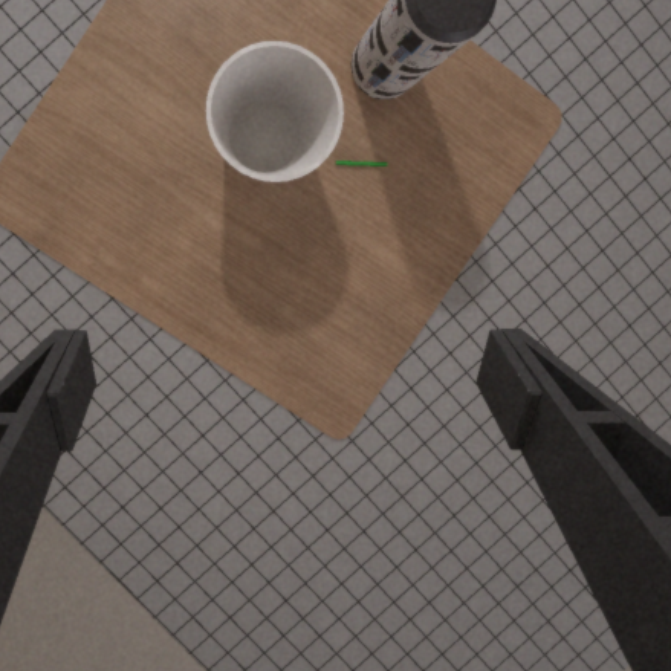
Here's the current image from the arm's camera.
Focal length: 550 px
Check whether the end effector's approach axis comes within 5 cm of the driver bit at column 361, row 164.
no
Would a 50 cm advance of the TCP along its approach vector fall short of the driver bit at column 361, row 164?
no
Straight-line distance, gripper fingertips to the cup at column 274, row 110?
around 34.8 cm
Along the approach axis only, how far from the fingertips to the surface at column 405, row 584?
around 18.2 cm
